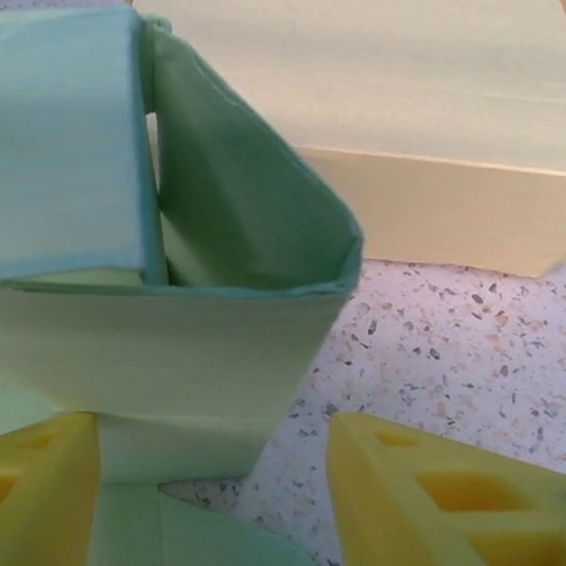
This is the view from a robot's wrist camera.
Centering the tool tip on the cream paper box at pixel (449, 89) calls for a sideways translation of 0.07 m right.
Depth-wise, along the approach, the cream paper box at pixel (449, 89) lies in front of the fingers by 0.09 m.
